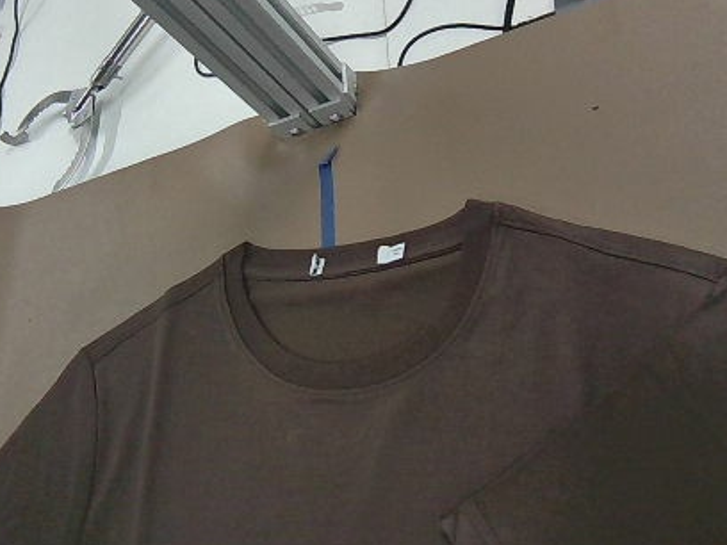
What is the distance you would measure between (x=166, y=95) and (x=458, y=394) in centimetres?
52.3

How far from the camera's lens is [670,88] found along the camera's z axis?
18.77 inches

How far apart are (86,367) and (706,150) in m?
0.45

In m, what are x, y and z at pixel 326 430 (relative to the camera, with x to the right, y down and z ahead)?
(-0.022, 0.094, 0.503)

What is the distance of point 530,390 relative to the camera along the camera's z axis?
455mm

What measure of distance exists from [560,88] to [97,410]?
1.279 ft

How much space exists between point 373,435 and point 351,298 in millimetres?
89

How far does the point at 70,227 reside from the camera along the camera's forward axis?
68.2 cm

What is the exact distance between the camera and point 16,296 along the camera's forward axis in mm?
682

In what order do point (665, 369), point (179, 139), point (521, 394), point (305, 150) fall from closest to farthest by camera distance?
point (665, 369)
point (521, 394)
point (305, 150)
point (179, 139)

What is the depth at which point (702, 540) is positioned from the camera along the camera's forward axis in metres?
0.39

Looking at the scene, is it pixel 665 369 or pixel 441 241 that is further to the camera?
pixel 441 241

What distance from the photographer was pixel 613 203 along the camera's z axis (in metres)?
0.47

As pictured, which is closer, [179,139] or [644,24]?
[644,24]

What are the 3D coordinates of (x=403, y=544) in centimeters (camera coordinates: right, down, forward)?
(2.1, 14.6, 45.9)

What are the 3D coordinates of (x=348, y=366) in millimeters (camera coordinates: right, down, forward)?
(-9, 57, 513)

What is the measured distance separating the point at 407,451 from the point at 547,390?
0.09 m

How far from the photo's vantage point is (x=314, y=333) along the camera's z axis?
0.53m

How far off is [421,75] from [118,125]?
0.43 meters

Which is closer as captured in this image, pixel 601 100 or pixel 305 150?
pixel 601 100

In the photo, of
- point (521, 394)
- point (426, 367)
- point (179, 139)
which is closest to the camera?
point (521, 394)

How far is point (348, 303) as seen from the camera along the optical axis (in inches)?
20.79

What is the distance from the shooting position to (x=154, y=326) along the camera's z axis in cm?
59.9
